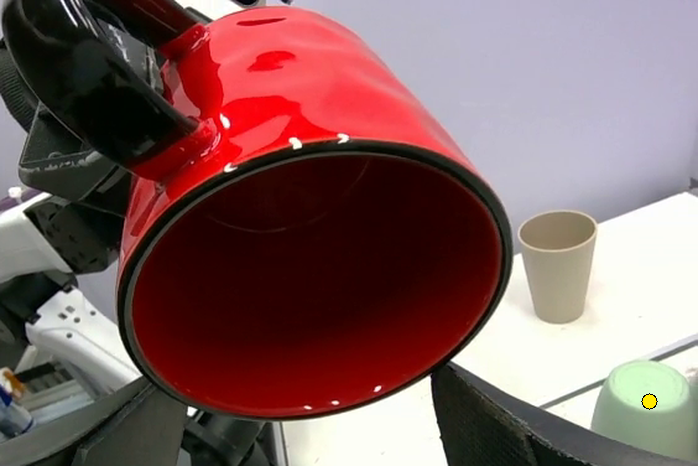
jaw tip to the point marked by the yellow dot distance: 32.4 centimetres
